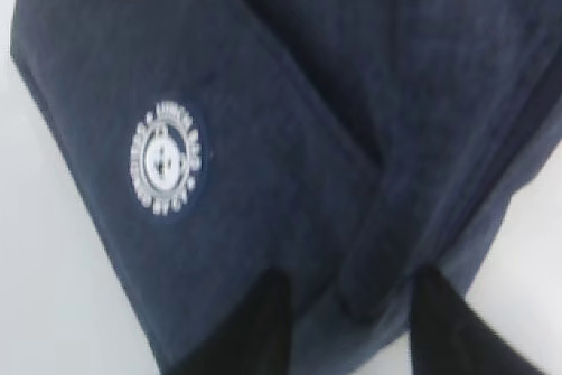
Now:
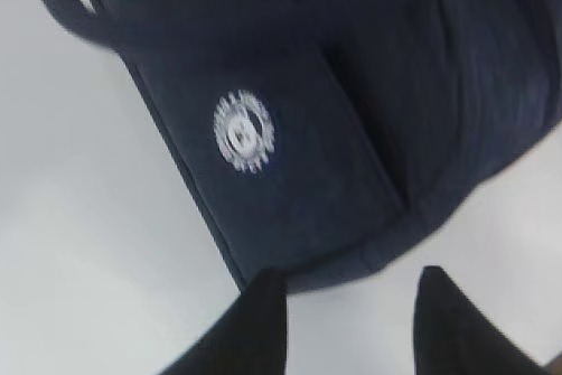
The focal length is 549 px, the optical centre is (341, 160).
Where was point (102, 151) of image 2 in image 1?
[20, 220]
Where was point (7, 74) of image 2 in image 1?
out of view
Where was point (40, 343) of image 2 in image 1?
out of view
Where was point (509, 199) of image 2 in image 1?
out of view
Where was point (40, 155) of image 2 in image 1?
out of view
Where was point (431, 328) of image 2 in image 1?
on the gripper
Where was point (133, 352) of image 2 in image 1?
out of view
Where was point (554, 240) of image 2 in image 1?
out of view
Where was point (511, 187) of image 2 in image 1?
out of view
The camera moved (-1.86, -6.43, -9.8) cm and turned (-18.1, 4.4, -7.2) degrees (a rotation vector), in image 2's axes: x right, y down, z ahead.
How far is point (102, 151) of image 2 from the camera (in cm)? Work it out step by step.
Match in image 1: (20, 220)
Lens distortion: small
With the camera's turn undone = (20, 220) rotated by (18.1, -4.4, 7.2) degrees = (-44, -4)
Disparity in y = -4 - 151 = -155 px
Pixels from centre = -4 - 160 = -164 px
Depth = (focal length × move down - pixels from centre × move ahead) / disparity = (549 × (-6.43) - (-164) × (-9.8)) / (-155) = (-3530.07 - 1607.2) / (-155) = -5137.27 / (-155) = 33.1 cm
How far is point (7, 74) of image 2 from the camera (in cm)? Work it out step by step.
Match in image 1: out of view, so can't triangulate
Depth by eye ≈ 32.9 cm
